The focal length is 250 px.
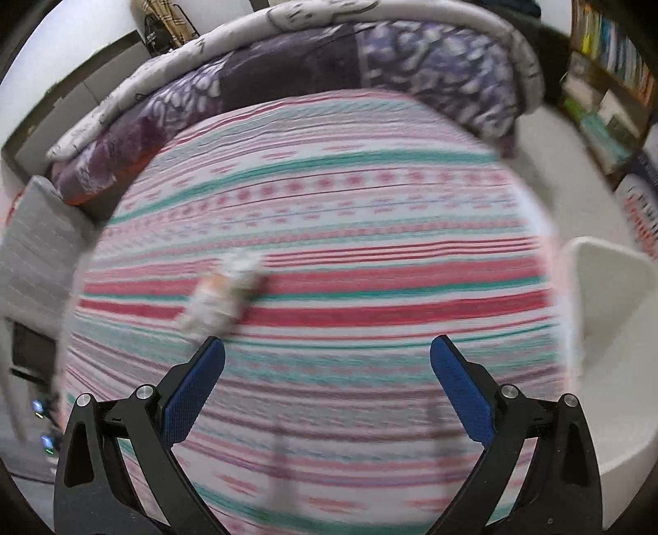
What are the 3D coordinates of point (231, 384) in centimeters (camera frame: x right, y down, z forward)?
(-7.4, 8.7, 16.7)

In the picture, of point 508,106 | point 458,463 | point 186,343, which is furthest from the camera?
point 508,106

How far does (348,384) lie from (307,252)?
106 mm

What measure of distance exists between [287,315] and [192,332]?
78 millimetres

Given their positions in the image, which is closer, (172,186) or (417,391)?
(417,391)

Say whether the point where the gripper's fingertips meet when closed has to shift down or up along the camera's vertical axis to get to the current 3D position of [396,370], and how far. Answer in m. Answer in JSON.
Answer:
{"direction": "down", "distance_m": 0.028}

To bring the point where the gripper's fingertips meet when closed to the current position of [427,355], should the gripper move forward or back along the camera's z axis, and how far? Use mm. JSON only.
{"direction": "forward", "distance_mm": 19}

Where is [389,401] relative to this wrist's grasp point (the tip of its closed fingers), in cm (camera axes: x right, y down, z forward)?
(3.7, 4.7, 1.3)

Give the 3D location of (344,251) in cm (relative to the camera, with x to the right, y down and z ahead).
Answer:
(1.2, -1.4, 19.4)

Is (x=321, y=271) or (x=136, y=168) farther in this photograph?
(x=136, y=168)

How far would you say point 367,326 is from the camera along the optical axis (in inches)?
6.54

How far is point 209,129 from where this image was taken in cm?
34.8

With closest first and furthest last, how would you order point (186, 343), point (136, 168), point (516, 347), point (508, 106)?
point (516, 347), point (186, 343), point (508, 106), point (136, 168)

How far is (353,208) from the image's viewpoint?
0.690 ft

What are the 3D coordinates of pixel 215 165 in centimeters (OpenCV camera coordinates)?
(-14.4, -13.1, 28.0)

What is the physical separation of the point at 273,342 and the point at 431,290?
0.387 feet

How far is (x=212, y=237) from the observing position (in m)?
0.234

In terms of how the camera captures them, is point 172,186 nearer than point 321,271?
No

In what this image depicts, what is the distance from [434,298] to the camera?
163 mm

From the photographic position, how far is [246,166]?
0.855 feet

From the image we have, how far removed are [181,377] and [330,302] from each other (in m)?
0.120

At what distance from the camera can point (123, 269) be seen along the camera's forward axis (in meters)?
0.256

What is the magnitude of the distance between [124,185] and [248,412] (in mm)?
838

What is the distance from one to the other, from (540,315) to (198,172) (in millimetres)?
396

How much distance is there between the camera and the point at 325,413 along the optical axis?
14.6cm

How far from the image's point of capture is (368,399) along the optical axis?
14.5cm

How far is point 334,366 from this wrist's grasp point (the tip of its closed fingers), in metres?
0.041
